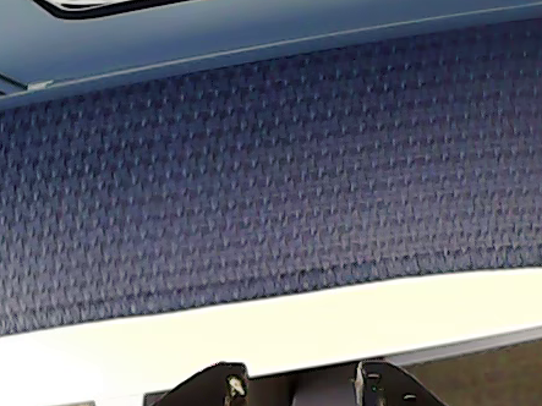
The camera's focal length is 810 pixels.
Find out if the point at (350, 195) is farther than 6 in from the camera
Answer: Yes.
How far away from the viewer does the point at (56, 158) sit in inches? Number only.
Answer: 12.0
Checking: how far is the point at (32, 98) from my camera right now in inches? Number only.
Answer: 12.0
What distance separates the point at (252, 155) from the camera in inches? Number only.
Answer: 11.8
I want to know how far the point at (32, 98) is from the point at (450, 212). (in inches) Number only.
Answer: 6.5
